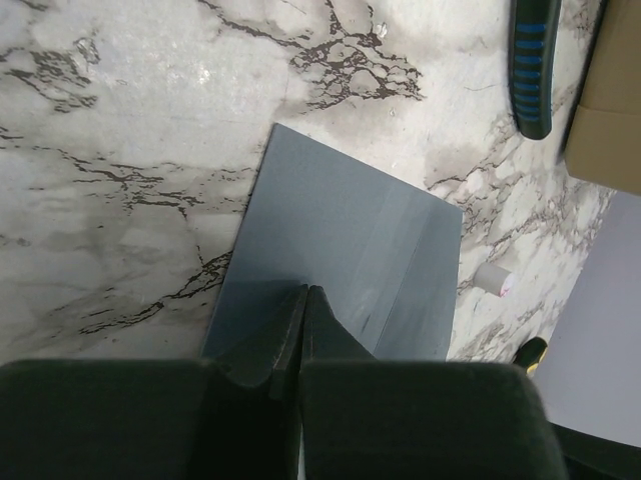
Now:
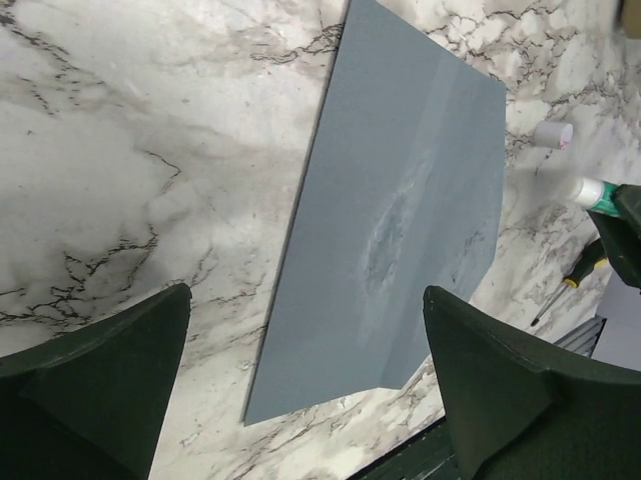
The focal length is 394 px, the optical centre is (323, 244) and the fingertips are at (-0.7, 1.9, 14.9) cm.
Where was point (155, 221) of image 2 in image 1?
out of view
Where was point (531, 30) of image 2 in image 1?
[476, 187]
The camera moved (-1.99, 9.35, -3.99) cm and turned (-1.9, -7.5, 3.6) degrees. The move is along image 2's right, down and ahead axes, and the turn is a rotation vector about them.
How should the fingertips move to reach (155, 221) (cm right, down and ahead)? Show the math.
Match in image 1: out of view, so can't triangulate
Estimated depth ≈ 14.7 cm
Right of the camera = (x - centre x) · depth / focal length = (155 - 323) · 14.7 / 394 = -6.3 cm
Down from the camera = (y - centre y) · depth / focal length = (221 - 244) · 14.7 / 394 = -0.9 cm
Offset = (right, down, depth) - fingertips = (-6.3, -0.9, 14.7) - (-0.7, 1.9, 14.9) = (-5.6, -2.8, -0.2) cm
Is that point where the fingertips would close? no
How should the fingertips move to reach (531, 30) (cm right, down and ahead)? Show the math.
Match in image 1: (476, 187)
Lens distortion: small
Without the rotation = (476, 187) rotated by (1.9, 7.5, -3.6) degrees = (535, 158)
Shift in y = 158 - 30 = 128 px
Pixels from centre = 158 - 244 = -86 px
Depth = (focal length · move down - pixels from centre · move ahead) / shift = (394 · 9.35 - (-86) · (-3.99)) / 128 = (3683.9 - 343.14) / 128 = 3340.76 / 128 = 26.1 cm
Right of the camera ≈ 13.9 cm
Down from the camera ≈ -14.4 cm
Offset = (right, down, depth) - fingertips = (13.9, -14.4, 26.1) - (-0.7, 1.9, 14.9) = (14.6, -16.3, 11.2) cm
Is that point where the fingertips would close? no
